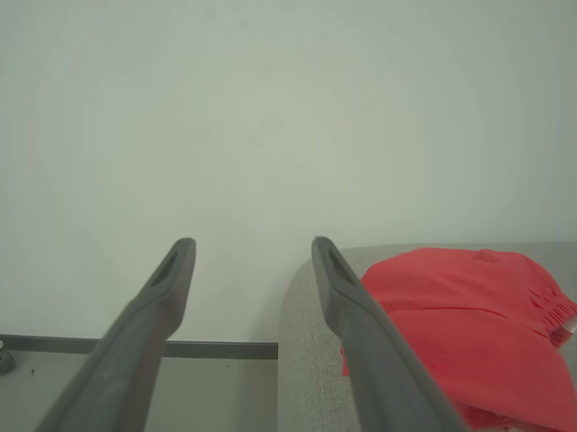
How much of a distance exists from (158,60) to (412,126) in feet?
1.214

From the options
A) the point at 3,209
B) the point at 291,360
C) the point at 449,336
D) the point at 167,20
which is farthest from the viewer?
the point at 3,209

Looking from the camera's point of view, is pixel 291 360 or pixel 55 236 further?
pixel 55 236

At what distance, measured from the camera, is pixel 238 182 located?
1.573ft

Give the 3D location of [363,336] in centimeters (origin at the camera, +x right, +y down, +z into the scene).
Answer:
(1.8, 2.9, 7.1)

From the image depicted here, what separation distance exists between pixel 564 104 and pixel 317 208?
0.363 meters

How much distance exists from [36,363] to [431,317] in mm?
864

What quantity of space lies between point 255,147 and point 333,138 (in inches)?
4.59

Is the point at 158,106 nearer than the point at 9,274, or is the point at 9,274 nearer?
the point at 158,106

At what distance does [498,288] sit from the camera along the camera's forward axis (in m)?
0.197

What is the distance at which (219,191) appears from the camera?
0.487 meters

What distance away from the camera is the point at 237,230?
1.691 feet

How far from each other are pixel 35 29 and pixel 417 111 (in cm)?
55.1

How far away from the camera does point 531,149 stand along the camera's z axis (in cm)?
44.6

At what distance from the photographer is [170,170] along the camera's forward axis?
47.2 cm

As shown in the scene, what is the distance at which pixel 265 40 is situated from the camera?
1.319ft

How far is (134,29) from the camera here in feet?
1.299

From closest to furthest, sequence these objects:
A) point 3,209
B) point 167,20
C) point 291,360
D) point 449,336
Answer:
1. point 449,336
2. point 291,360
3. point 167,20
4. point 3,209

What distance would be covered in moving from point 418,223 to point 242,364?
0.470 meters

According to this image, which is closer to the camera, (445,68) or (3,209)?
(445,68)

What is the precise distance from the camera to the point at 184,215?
0.504 meters

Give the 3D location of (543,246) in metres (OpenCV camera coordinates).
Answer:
(0.363, 0.044, 0.432)

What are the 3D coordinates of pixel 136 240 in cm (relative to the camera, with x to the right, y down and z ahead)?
(-28.4, 4.6, 52.5)
